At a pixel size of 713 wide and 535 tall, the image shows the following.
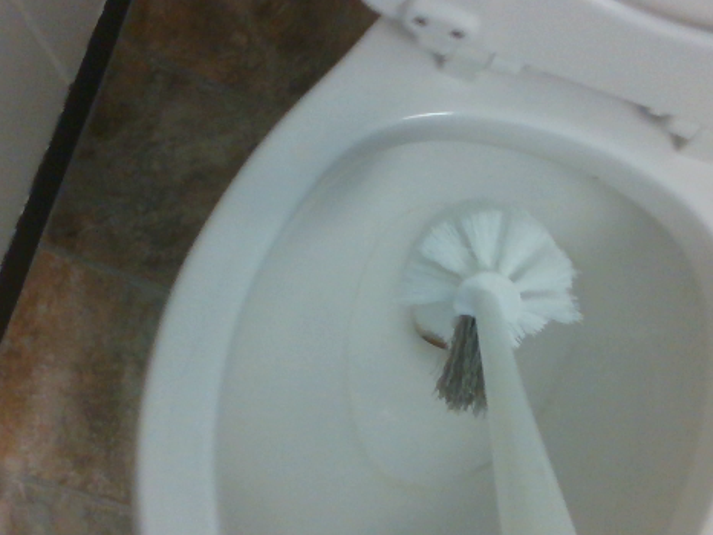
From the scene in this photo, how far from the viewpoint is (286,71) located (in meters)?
0.86

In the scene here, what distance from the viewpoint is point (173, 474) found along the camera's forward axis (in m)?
0.47

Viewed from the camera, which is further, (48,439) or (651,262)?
(48,439)

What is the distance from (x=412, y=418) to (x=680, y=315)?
20.0cm

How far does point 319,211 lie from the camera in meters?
0.55

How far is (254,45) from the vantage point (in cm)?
86.1

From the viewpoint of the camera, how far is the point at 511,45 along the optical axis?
0.46 meters

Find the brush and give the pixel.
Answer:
(491, 286)

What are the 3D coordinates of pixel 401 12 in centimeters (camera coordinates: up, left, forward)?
(12.5, -2.2, 46.2)

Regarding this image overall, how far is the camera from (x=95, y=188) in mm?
825

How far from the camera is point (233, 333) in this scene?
48.1cm

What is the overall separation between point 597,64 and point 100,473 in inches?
22.37

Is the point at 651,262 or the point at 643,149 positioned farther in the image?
the point at 651,262

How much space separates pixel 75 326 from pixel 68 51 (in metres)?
0.24

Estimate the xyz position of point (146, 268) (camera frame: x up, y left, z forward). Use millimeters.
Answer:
(-1, 188, 834)

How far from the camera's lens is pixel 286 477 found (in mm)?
572

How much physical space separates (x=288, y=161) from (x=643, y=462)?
0.894ft
